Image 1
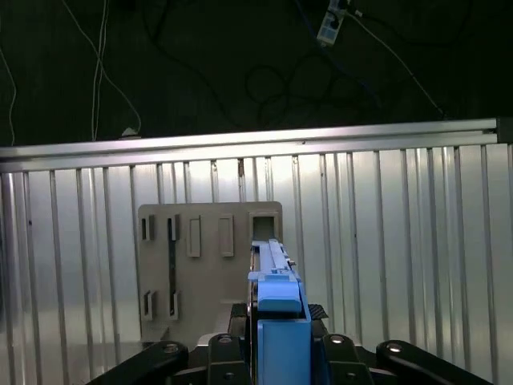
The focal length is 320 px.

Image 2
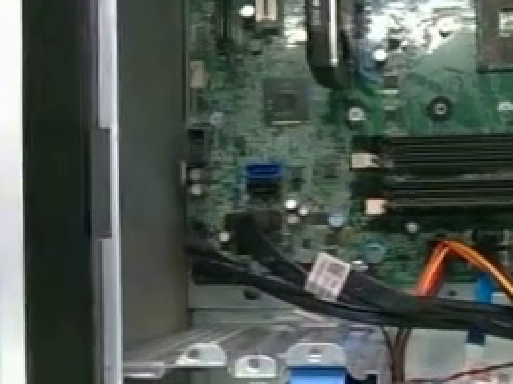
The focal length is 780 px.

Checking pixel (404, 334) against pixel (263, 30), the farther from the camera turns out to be pixel (263, 30).
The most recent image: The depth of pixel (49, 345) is 22 centimetres.
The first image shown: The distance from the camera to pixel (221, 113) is 131 centimetres.
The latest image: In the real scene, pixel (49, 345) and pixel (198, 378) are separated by 18 centimetres, point to point.
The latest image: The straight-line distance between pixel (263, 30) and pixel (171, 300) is 13 centimetres.
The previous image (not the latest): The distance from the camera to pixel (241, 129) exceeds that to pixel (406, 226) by 84 centimetres.
